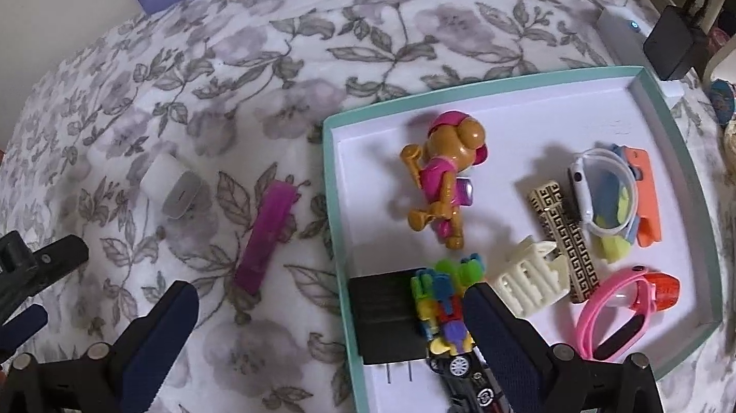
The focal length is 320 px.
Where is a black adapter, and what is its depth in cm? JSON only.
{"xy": [386, 314], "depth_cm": 15.7}
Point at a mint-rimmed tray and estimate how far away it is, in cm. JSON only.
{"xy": [335, 219], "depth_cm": 19.0}
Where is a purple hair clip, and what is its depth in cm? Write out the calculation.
Pixel: (266, 229)
Edges: (240, 288), (287, 182)
Size in the image = sqrt((287 - 240)**2 + (288 - 182)**2) = 116 px
Actual size ~ 8.2 cm
Depth = focal length * actual size / size in the image = 320 * 8.2 / 116 = 22.6 cm
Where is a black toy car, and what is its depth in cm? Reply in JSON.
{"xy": [470, 393], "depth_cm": 13.1}
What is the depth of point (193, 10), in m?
0.37
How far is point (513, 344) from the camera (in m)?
0.07
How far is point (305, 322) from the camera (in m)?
0.20
